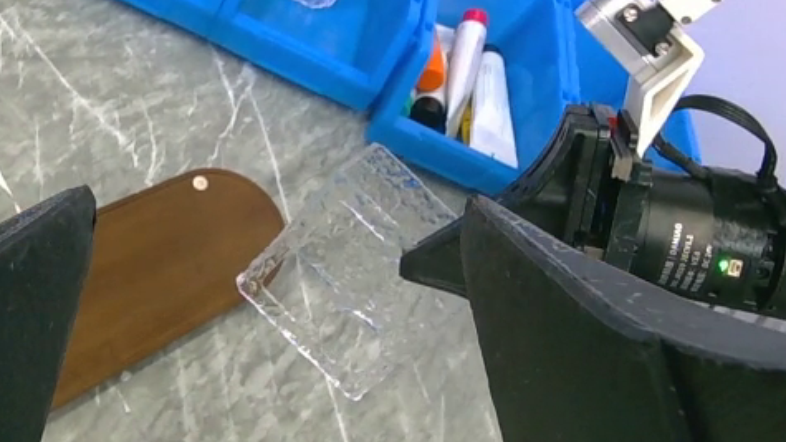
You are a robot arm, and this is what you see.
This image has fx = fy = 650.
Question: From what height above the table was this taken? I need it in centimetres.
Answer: The camera is at 43.6 cm.

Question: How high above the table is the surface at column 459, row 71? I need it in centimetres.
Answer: Its height is 4.6 cm.

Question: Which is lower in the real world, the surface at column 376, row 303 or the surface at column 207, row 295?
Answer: It's the surface at column 376, row 303.

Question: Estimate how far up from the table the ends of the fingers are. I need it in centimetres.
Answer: The drop is 31.1 cm.

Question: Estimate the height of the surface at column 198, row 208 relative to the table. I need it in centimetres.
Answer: Its height is 2.7 cm.

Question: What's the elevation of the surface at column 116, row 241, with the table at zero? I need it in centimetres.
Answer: It's 2.7 cm up.

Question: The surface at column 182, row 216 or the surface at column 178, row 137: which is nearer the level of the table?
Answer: It's the surface at column 178, row 137.

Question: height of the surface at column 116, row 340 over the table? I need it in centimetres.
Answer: Its height is 2.6 cm.

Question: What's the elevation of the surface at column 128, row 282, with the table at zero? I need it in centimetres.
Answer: It's 2.6 cm up.

